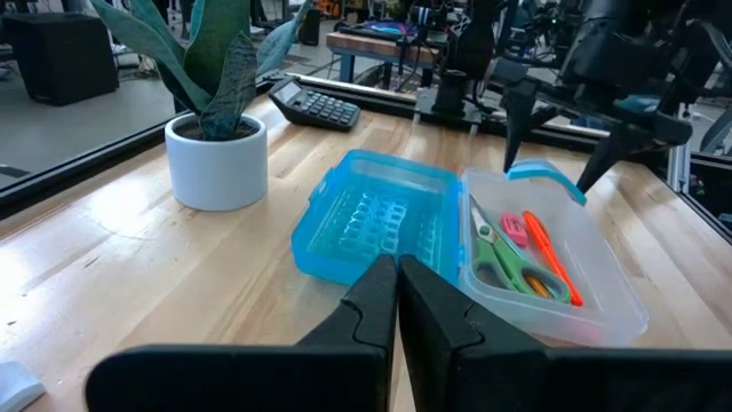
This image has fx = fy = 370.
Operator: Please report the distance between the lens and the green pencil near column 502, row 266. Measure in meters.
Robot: The range from the camera to the green pencil near column 502, row 266 is 0.336 m.
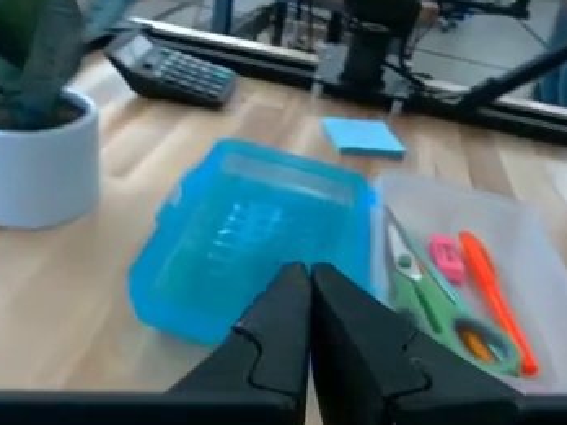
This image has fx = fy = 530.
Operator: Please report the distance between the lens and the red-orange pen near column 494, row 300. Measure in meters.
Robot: The range from the camera to the red-orange pen near column 494, row 300 is 0.377 m.
